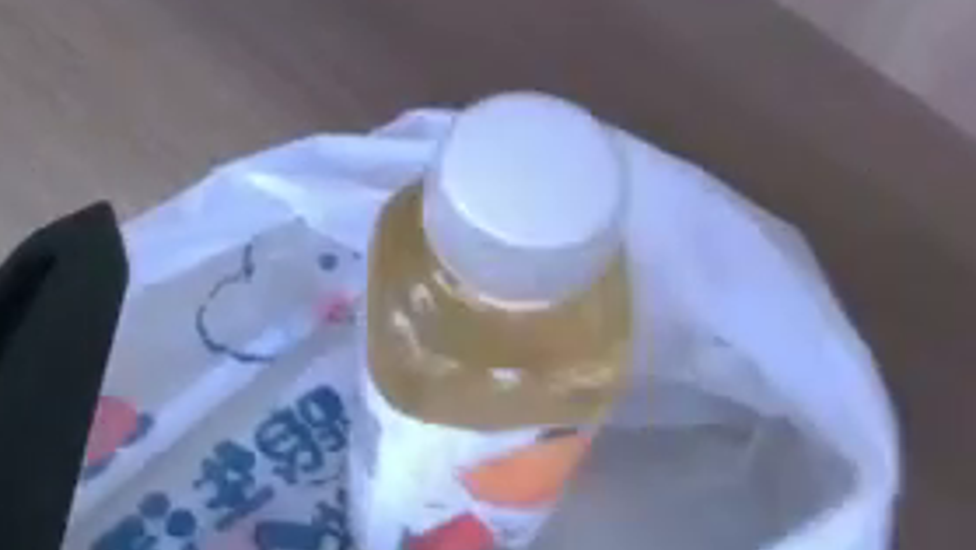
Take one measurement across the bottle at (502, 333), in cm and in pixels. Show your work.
True size: about 5.9 cm
Edge pixels: (366, 323), (631, 344)
Size in the image = sqrt((631 - 366)^2 + (344 - 323)^2) = 266 px
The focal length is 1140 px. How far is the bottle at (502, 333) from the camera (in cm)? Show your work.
Distance = focal length * true size / size in the image = 1140 * 5.9 / 266 = 25.3 cm
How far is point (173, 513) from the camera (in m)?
0.351
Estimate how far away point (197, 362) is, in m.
0.366
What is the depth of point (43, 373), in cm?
9.6
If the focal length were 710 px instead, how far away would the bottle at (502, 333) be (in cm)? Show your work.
Distance = focal length * true size / size in the image = 710 * 5.9 / 266 = 15.7 cm
